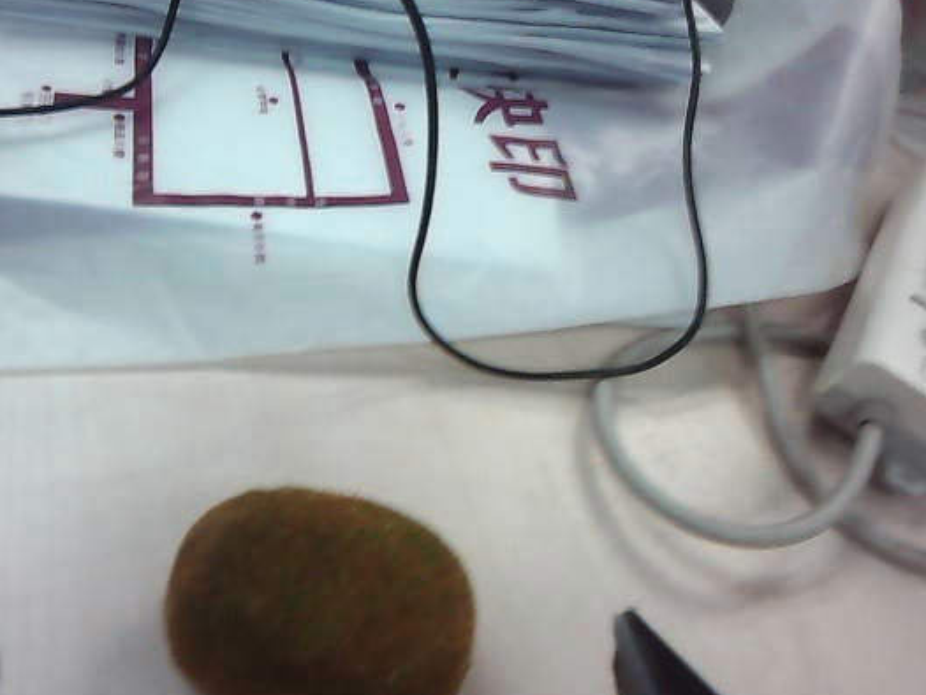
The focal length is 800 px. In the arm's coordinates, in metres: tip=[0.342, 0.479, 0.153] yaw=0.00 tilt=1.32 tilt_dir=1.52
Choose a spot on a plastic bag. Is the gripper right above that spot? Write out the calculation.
Plastic bag: pixel (331, 227)
Spot straight below the gripper: below the image
Offset right in the image ≈ 0.008 m
Offset up in the image ≈ 0.170 m
Image right, in the arm's axes = (cos(yaw), sin(yaw)) = (cos(0.00), sin(0.00)) = (1.000, 0.000)
Image up, in the arm's axes = (-sin(yaw), cos(yaw)) = (0.000, 1.000)
Move = offset right × image right + offset up × image up = 0.008 × (1.000, 0.000) + 0.170 × (0.000, 1.000) = (0.008, 0.170) m
Target = tip + move = (0.342, 0.479) + (0.008, 0.170) = (0.350, 0.649) m
Distance to move = √(0.008² + 0.170²) = 0.170 m
Lined up (within 0.02 m)? 0.170 ≥ 0.02, so no
